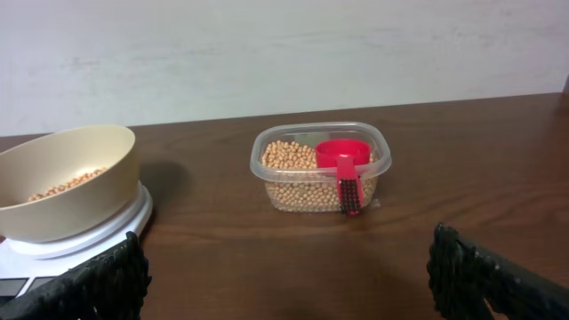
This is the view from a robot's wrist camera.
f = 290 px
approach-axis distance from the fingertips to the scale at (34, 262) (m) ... 0.15
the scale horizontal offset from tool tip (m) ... 0.26 to the left
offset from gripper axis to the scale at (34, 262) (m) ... 0.26 to the left, 0.15 down
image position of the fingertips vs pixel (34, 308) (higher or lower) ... higher
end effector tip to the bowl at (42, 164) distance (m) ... 0.41
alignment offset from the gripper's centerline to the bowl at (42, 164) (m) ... 0.31 to the left, 0.09 down
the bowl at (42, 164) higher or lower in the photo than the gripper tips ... higher
